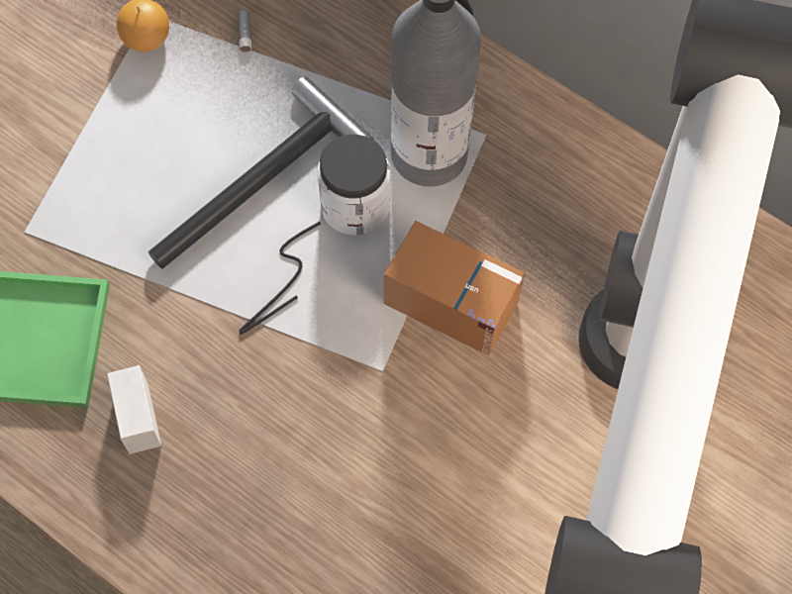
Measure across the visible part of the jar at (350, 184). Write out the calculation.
True size ≈ 7.4 cm
Edges: (319, 184), (389, 184)
Size in the image = 389 − 319 = 70 px
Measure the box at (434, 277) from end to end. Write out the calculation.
True size ≈ 13.6 cm
Edges: (393, 257), (510, 316)
Size in the image = √((510 − 393)² + (316 − 257)²) = 131 px
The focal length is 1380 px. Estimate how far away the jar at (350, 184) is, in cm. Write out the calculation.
Distance from the camera = focal length × true size ÷ size in the image = 1380 × 7.4 ÷ 70 = 145.9 cm
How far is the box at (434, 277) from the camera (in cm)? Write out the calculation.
Distance from the camera = focal length × true size ÷ size in the image = 1380 × 13.6 ÷ 131 = 143.3 cm
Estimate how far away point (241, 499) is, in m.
1.41
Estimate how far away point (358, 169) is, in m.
1.45
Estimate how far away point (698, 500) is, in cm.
141.5
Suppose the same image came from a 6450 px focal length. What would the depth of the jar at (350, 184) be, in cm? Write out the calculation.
Distance from the camera = focal length × true size ÷ size in the image = 6450 × 7.4 ÷ 70 = 681.9 cm
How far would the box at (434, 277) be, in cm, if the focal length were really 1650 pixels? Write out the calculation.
Distance from the camera = focal length × true size ÷ size in the image = 1650 × 13.6 ÷ 131 = 171.3 cm
